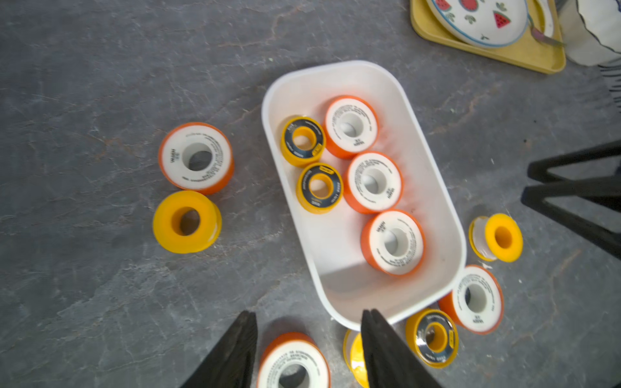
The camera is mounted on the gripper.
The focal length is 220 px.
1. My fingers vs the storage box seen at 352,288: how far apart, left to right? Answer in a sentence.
The off-center distance of the storage box seen at 352,288 from the gripper centerline is 2.0in to the right.
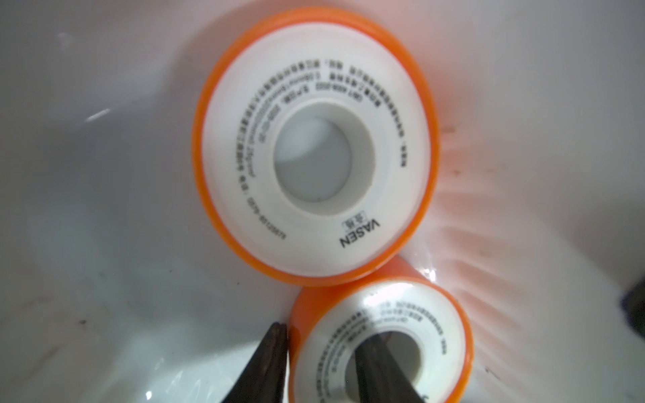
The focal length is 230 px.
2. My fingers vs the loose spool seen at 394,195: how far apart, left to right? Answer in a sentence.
The off-center distance of the loose spool seen at 394,195 from the gripper centerline is 0.9in to the right.
